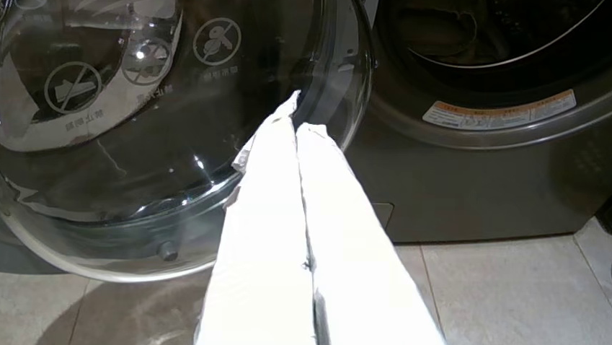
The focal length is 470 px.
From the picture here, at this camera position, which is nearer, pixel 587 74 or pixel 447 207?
pixel 587 74

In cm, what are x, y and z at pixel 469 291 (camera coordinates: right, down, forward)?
(31.9, 23.3, 96.7)

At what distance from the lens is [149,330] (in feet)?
2.79

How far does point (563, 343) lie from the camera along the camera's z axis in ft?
2.99

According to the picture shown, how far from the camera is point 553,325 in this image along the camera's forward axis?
0.93 m

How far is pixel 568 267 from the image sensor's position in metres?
1.02

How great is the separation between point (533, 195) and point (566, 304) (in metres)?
0.23

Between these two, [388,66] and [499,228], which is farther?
[499,228]

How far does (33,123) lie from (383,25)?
46.7cm

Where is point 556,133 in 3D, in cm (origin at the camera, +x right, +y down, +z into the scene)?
(40.7, -6.4, 81.0)

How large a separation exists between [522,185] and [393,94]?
0.34 meters

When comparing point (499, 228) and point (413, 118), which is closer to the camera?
point (413, 118)

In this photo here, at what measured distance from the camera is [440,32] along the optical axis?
87.1cm

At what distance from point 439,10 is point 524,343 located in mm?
621

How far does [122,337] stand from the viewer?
83.6 cm

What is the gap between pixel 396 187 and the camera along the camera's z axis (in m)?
0.88

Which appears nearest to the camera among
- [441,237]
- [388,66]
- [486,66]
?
[388,66]

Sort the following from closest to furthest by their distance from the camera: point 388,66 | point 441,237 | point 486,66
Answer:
point 388,66
point 486,66
point 441,237

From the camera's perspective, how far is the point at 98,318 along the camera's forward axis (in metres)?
0.85

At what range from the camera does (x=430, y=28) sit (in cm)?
86.9

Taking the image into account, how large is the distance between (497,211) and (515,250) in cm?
13.9

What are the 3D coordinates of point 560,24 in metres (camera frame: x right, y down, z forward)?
(0.433, -0.254, 0.839)

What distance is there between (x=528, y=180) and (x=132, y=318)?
30.66 inches
